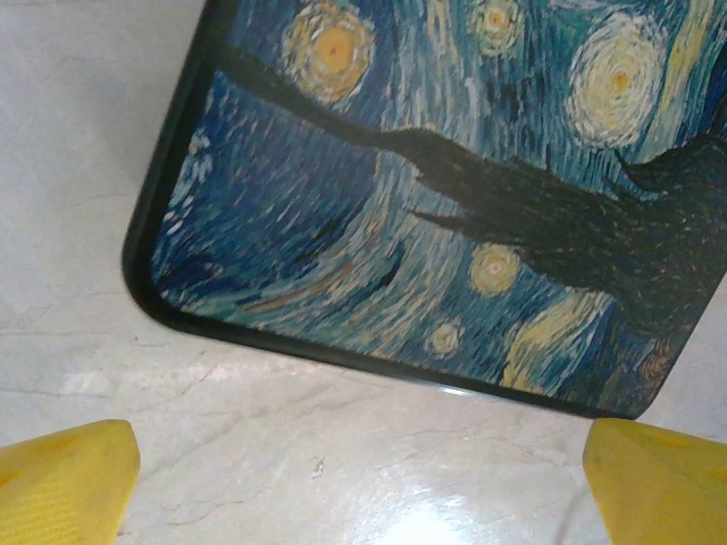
the spot at pixel (181, 402) depth value (mm): 181
camera-to-spot at pixel (558, 110) distance (mm): 101
farther item, the spot at pixel (401, 199) vs the spot at pixel (552, 275): spot at pixel (552, 275)
the spot at pixel (485, 70) depth (from camera) (mm): 91
the spot at pixel (306, 333) depth estimate (mm): 93
depth to the spot at pixel (568, 103) (mm): 102
